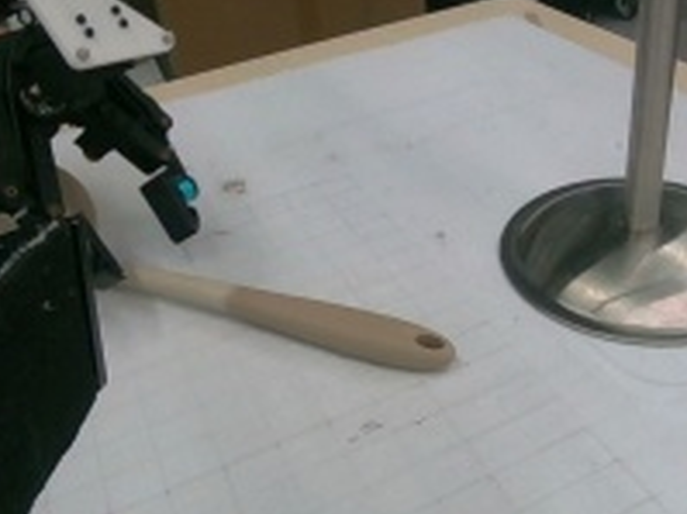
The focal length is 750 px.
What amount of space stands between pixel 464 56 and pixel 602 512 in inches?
18.34

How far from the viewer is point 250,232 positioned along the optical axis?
469 millimetres

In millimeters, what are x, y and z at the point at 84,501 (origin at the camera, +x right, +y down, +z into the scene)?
(-106, 100, 318)

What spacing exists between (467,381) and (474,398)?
1.0 cm

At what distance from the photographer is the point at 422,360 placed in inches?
13.66

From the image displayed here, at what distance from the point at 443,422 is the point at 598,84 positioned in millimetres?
362

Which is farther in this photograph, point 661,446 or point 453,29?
point 453,29

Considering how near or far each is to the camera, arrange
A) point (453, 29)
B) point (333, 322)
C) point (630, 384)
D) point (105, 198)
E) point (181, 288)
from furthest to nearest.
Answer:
point (453, 29), point (105, 198), point (181, 288), point (333, 322), point (630, 384)

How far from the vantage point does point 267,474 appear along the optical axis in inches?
12.48

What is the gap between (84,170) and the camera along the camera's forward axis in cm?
56.5

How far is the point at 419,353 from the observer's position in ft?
1.134

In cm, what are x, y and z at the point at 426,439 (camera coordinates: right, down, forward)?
(3.5, 7.6, 32.0)

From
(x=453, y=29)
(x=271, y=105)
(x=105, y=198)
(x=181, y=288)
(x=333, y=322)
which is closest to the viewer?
(x=333, y=322)

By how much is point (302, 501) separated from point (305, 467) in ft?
0.054

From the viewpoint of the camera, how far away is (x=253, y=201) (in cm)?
50.0

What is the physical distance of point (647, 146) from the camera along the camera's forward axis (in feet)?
1.193

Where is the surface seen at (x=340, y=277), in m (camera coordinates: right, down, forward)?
(-0.001, 0.011, 0.420)

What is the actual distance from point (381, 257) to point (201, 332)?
10.9cm

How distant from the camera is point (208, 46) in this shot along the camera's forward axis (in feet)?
6.931

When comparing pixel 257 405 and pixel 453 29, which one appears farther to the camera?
pixel 453 29

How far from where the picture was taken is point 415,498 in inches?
11.69

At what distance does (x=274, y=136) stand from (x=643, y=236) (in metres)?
0.290

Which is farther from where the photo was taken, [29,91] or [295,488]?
[29,91]
